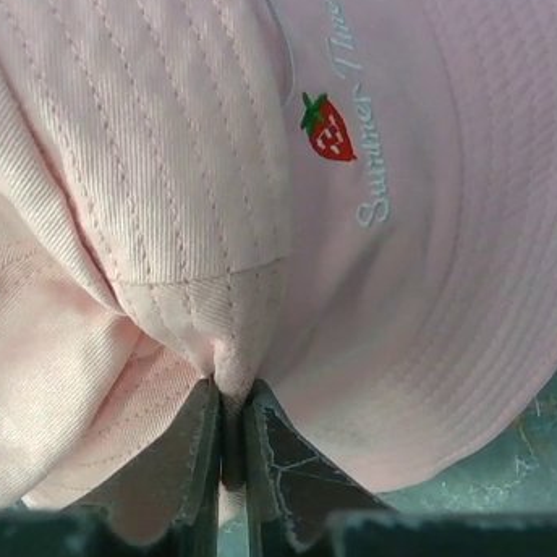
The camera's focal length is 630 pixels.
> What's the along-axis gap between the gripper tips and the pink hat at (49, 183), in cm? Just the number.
1.3
